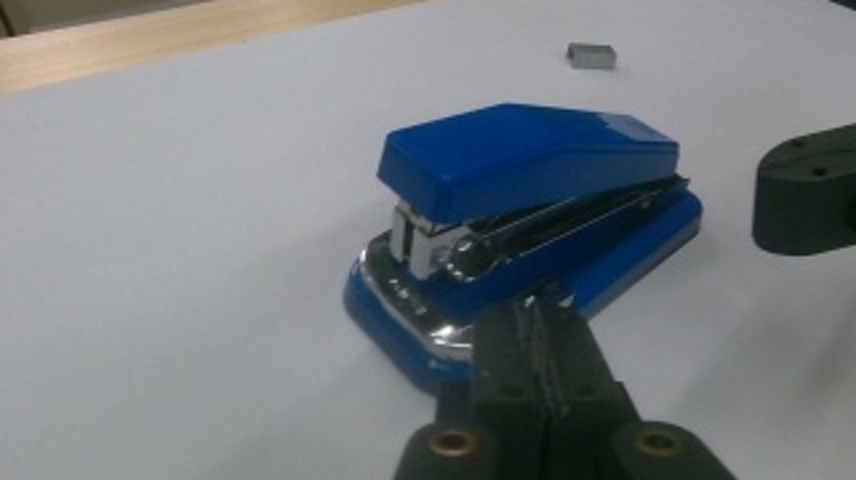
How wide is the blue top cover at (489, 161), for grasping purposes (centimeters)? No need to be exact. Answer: Approximately 3 centimeters.
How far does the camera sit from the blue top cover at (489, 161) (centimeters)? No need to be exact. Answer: Approximately 13 centimeters.
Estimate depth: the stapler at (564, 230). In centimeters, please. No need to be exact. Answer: Approximately 17 centimeters.
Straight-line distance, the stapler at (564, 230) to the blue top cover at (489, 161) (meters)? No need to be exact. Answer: Approximately 0.05 meters.
